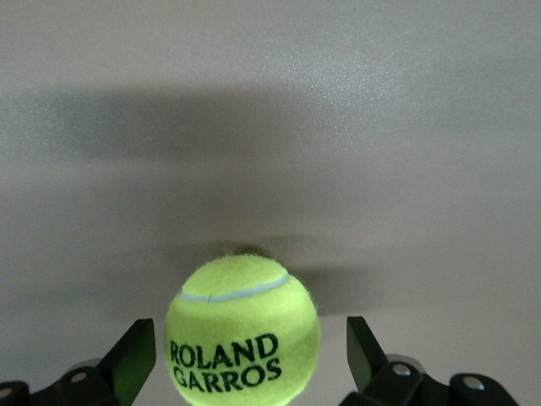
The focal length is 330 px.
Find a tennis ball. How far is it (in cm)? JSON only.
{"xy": [243, 331], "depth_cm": 11.8}
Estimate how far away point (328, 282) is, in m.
0.176
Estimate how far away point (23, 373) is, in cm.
18.5
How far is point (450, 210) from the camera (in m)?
0.167
